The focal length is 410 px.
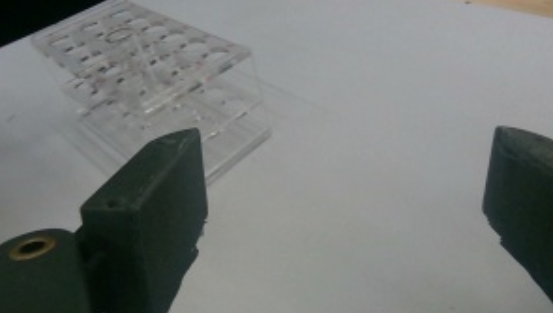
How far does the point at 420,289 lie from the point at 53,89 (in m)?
0.37

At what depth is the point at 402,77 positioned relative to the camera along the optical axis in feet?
1.07

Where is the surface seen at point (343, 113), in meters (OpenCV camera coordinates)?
(0.052, -0.033, 0.306)

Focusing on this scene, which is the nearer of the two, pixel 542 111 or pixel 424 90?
pixel 542 111

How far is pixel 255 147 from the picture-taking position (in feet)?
0.97

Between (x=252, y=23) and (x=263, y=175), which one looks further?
(x=252, y=23)

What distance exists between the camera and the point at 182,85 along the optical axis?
9.23 inches

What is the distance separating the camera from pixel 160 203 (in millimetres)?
79

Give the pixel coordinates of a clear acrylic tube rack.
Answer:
(154, 74)

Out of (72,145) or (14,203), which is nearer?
(14,203)

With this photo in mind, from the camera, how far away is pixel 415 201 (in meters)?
0.24

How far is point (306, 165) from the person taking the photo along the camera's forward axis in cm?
27.3

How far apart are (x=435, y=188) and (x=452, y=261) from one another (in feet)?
0.17

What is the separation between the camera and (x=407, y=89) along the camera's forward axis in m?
0.31

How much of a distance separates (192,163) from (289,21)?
14.29 inches

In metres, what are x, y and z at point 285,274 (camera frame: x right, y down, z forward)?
(0.006, 0.063, 0.218)

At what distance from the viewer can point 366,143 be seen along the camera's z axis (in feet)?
0.92

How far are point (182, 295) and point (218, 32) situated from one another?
0.959 feet
